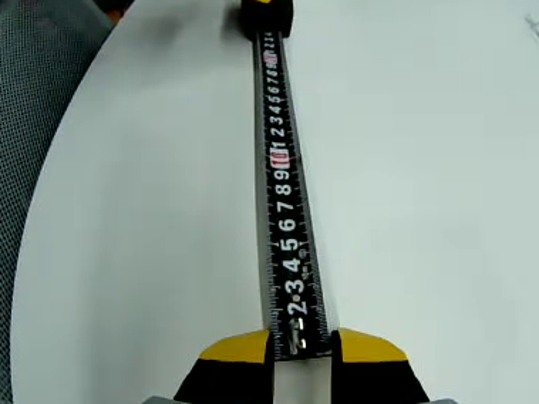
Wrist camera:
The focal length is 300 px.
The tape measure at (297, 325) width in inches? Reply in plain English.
The estimated width of the tape measure at (297, 325) is 0.9 inches.

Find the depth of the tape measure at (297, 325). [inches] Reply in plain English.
The camera sees the tape measure at (297, 325) at a depth of 4.3 inches.

